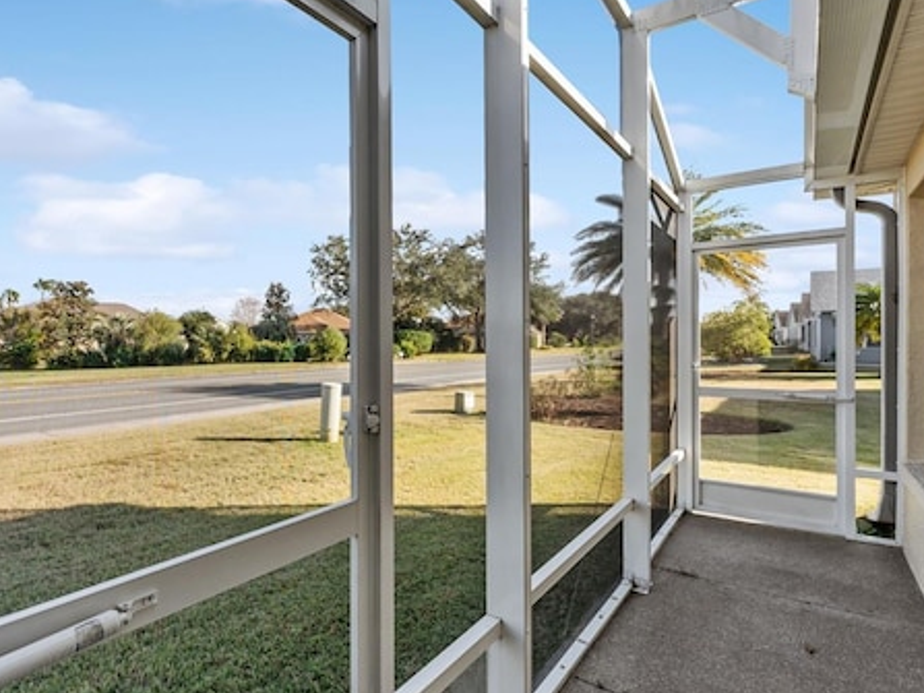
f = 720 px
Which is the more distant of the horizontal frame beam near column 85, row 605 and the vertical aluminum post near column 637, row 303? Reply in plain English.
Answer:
Of the horizontal frame beam near column 85, row 605 and the vertical aluminum post near column 637, row 303, the one with the larger depth is the vertical aluminum post.
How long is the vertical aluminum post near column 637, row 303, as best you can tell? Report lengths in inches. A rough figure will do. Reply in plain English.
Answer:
The longest visible dimension of the vertical aluminum post near column 637, row 303 is 93 inches.
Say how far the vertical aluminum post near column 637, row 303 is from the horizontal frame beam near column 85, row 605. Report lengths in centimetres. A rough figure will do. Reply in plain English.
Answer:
The segment joining the vertical aluminum post near column 637, row 303 and the horizontal frame beam near column 85, row 605 has a length of 263 centimetres.
